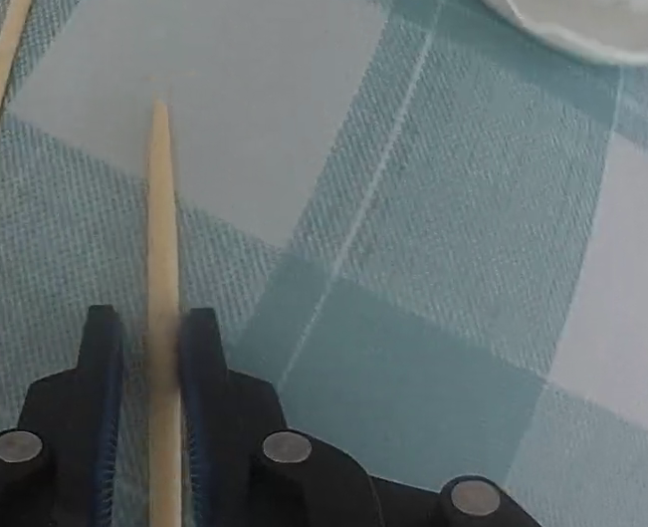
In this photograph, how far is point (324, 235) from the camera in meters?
0.139

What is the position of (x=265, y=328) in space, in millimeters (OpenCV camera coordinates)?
(-12, 14, 132)

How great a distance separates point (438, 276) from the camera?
14.2cm

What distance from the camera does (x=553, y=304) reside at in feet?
0.482

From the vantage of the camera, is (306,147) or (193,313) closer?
(193,313)

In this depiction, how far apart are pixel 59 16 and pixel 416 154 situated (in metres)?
0.096

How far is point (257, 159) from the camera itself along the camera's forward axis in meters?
0.139

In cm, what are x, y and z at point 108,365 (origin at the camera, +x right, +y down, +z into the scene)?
(-3.5, 1.8, 9.8)

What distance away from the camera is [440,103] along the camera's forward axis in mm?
151

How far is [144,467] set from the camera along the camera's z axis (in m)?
0.122

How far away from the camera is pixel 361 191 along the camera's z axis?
14.2cm

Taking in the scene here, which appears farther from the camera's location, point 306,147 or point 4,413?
point 306,147

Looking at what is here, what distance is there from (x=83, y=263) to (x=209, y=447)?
62 mm

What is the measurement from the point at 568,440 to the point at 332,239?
79 millimetres

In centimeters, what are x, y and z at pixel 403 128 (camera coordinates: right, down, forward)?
(2.0, -3.2, 14.8)

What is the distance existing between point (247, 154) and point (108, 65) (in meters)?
0.040

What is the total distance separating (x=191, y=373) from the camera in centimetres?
10.1

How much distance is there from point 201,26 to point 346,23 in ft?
0.124

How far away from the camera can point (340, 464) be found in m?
0.081

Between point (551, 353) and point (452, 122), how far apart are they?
62 mm
